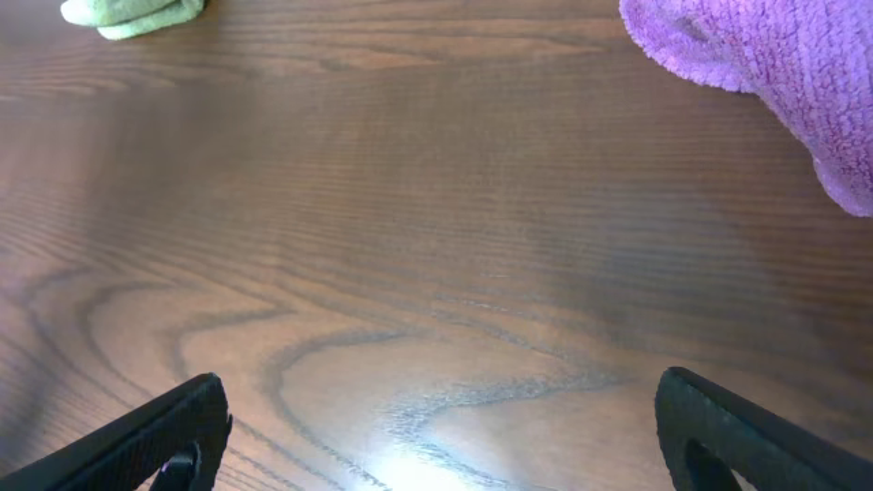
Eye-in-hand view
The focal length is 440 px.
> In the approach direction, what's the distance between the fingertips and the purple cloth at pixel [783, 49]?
9.8cm
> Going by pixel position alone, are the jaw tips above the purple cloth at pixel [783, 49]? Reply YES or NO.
NO
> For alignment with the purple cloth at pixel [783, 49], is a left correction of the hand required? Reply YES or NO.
NO
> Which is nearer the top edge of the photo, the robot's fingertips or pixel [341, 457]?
the robot's fingertips
